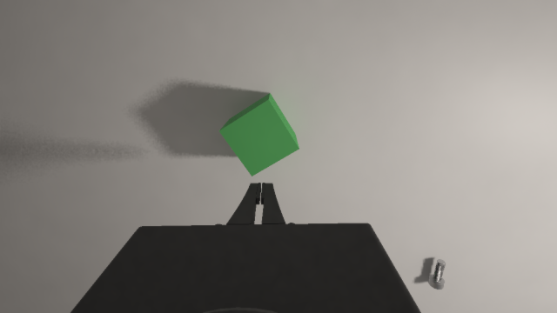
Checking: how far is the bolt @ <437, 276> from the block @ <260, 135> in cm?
That's roughly 25.5 cm.
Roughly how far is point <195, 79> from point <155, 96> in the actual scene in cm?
3.8 cm
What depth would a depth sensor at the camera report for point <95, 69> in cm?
That's 20.9 cm.
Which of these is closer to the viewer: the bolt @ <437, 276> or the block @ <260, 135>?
The block is nearer.
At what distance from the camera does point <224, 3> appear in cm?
Approximately 19.3 cm.
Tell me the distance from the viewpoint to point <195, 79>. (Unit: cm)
Somewhere near 21.3 cm.
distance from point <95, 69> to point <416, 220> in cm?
approx 33.0 cm
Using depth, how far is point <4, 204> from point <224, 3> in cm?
About 29.3 cm apart.
